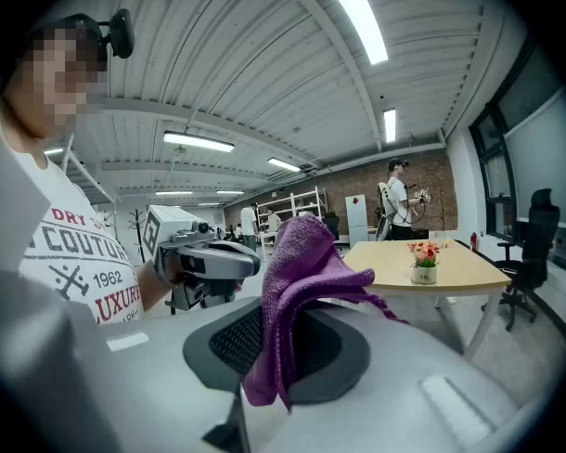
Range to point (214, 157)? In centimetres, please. 327.2 centimetres
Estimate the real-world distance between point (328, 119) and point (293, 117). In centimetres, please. 71.1 centimetres
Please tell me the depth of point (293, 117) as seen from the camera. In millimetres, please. 2253 millimetres
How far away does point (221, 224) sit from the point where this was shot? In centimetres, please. 639.4 centimetres
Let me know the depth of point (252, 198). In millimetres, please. 6195 millimetres
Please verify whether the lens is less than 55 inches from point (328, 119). No
